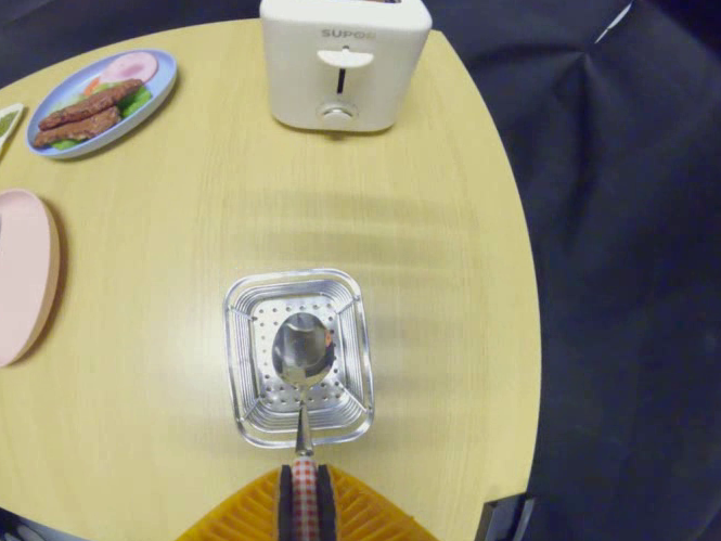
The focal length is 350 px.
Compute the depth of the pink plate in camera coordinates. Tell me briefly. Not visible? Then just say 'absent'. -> Roughly 22.9 centimetres.
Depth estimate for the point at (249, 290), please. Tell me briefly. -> Its depth is about 27.6 centimetres.
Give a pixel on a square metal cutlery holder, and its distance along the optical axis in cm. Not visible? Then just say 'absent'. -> (350, 399), 26.3 centimetres
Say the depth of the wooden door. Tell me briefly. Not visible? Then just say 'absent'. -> absent
